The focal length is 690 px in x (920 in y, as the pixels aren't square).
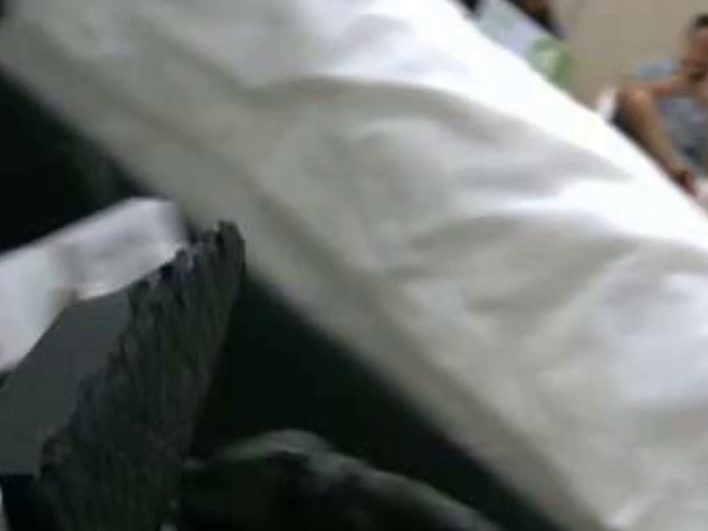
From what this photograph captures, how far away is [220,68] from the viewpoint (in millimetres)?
595

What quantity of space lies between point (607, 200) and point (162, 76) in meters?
0.383

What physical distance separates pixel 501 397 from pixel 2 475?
1.635 ft

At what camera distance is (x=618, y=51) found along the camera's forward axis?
316.7 centimetres

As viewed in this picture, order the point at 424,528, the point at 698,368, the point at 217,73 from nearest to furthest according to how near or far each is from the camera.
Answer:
1. the point at 424,528
2. the point at 698,368
3. the point at 217,73

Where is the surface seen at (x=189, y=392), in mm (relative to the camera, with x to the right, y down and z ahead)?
(-24, 14, 108)

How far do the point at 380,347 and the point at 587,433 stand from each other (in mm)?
179

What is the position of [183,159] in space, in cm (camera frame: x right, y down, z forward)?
(-14.5, -6.9, 62.7)

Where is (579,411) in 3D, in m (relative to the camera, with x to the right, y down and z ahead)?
(0.179, 0.088, 0.526)

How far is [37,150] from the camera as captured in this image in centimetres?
68.0

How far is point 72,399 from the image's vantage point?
8.4 centimetres

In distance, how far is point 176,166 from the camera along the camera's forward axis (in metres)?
0.632

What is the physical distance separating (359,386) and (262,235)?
129 mm

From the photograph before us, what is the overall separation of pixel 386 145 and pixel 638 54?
3.010 metres

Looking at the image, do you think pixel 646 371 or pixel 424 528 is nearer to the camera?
pixel 424 528

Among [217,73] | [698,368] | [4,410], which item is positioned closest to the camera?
[4,410]

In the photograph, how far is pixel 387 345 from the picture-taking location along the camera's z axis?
581 millimetres

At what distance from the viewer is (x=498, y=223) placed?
0.537 m

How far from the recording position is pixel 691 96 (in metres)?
2.937

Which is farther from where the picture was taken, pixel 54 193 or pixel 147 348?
pixel 54 193

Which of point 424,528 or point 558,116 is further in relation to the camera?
point 558,116

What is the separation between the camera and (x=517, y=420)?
0.544 meters

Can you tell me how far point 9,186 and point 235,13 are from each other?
261 mm
